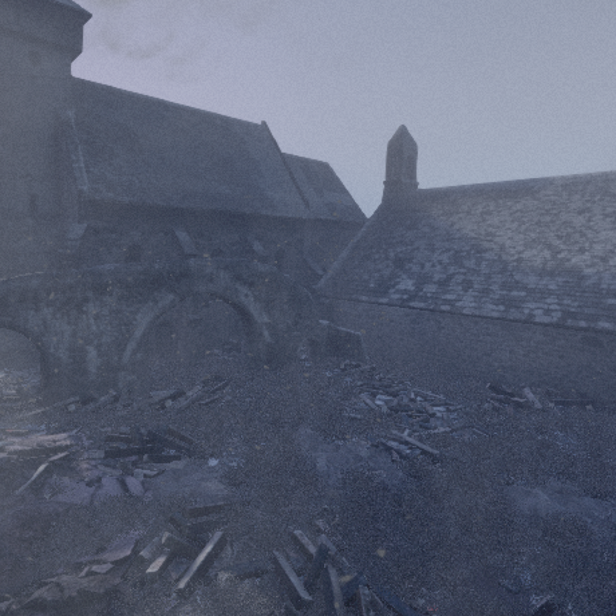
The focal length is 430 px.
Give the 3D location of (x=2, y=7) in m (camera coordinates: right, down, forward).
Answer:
(-11.97, -11.78, 14.82)

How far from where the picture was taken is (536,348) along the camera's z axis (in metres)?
17.2

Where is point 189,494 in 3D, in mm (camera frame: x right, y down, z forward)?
(-2392, 3681, 8569)

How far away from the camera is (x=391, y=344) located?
2141 centimetres

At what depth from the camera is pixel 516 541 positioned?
8.20m

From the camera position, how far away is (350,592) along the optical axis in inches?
259

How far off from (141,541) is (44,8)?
66.4 ft

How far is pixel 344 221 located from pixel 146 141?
1363 centimetres

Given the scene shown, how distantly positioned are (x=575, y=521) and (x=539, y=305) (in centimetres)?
1034

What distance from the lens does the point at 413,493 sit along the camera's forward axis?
9.39 metres

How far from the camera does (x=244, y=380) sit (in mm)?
16457

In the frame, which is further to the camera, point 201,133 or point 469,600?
point 201,133

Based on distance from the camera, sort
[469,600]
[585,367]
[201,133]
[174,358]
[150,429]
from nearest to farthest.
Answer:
[469,600], [150,429], [585,367], [174,358], [201,133]

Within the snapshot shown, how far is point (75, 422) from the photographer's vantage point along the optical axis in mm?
11989

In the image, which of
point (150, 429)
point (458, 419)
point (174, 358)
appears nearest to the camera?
point (150, 429)

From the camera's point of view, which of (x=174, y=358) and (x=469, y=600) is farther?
(x=174, y=358)

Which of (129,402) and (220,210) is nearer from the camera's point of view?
(129,402)

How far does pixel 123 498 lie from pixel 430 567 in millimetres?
5667

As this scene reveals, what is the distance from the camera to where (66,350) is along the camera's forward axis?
12.6 meters

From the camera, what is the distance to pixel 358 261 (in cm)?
2451

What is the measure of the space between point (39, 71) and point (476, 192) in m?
22.0

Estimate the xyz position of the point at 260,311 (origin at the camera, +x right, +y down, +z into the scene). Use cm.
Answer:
(-202, 9, 1746)

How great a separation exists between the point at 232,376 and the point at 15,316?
7.74 m
